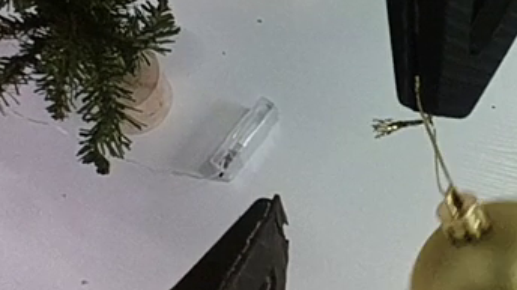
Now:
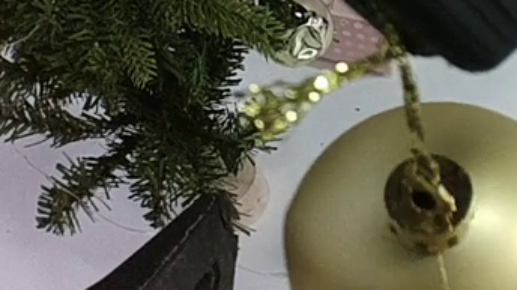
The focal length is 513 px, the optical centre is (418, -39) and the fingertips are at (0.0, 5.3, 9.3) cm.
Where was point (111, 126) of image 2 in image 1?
[24, 28]
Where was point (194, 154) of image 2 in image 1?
[97, 54]
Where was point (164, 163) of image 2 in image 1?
[68, 60]
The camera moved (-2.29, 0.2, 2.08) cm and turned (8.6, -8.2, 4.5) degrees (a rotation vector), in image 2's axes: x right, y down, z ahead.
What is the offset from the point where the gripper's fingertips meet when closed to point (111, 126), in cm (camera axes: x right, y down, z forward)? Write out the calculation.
Same point in image 1: (24, 28)
Lens distortion: too large to triangulate
Estimated depth ~ 26.1 cm
Right of the camera ~ -18.5 cm
Down from the camera ~ 10.0 cm
Offset = (right, down, depth) - fingertips = (-18.5, 10.0, 26.1) - (0.0, 5.3, 9.3) = (-18.5, 4.7, 16.8) cm
Would the fingertips close on that exact spot? no
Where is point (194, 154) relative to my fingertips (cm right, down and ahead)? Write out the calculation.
Same point in image 1: (97, 54)
Lens distortion: too large to triangulate
Estimated depth ~ 25.2 cm
Right of the camera ~ -12.4 cm
Down from the camera ~ 10.7 cm
Offset = (right, down, depth) - fingertips = (-12.4, 10.7, 25.2) - (0.0, 5.3, 9.3) = (-12.4, 5.4, 15.9) cm
Would the fingertips close on that exact spot? no
